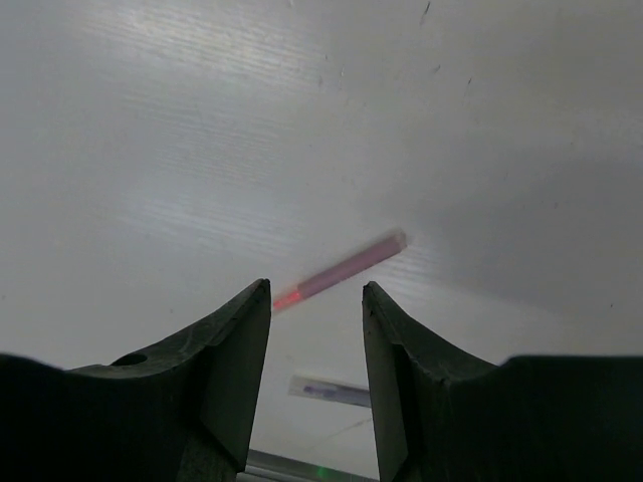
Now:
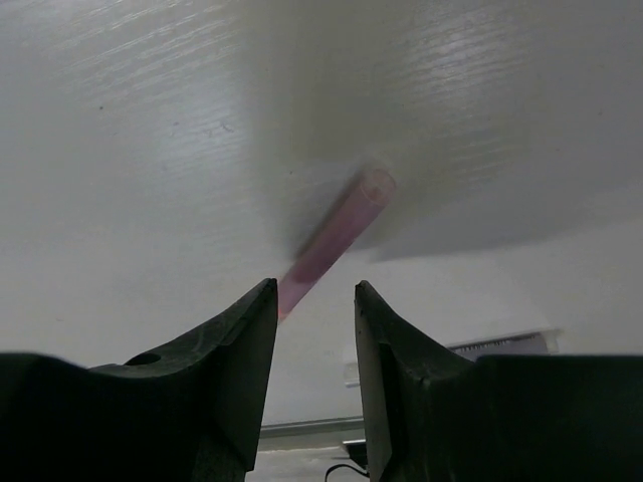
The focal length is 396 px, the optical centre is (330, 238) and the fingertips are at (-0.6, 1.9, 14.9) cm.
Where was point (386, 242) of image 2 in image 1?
[391, 276]
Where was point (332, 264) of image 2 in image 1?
[332, 285]
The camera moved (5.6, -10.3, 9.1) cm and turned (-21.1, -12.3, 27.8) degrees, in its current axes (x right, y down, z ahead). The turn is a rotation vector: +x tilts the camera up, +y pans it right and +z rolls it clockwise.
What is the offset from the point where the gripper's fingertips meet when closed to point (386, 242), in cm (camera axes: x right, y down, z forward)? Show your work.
Match in image 1: (391, 276)
Lens distortion: small
Corrected for the turn = (391, 276) rotated by (21.1, 12.3, -27.8) degrees = (460, 71)
Parallax in y = 71 - 242 = -171 px
Pixels from centre = 71 - 238 = -167 px
Depth = (focal length * move down - pixels from centre * move ahead) / parallax = (396 * (-10.3) - (-167) * 9.1) / (-171) = (-4078.8 - (-1519.7)) / (-171) = -2559.1 / (-171) = 15.0 cm
Right of the camera = (x - centre x) * depth / focal length = (386 - 330) * 15.0 / 396 = 2.1 cm
Down from the camera = (y - centre y) * depth / focal length = (242 - 238) * 15.0 / 396 = 0.2 cm
Offset = (right, down, depth) - fingertips = (2.1, 0.2, 15.0) - (-0.6, 1.9, 14.9) = (2.7, -1.7, 0.1) cm
If I closed now, would that point be between the fingertips? maybe
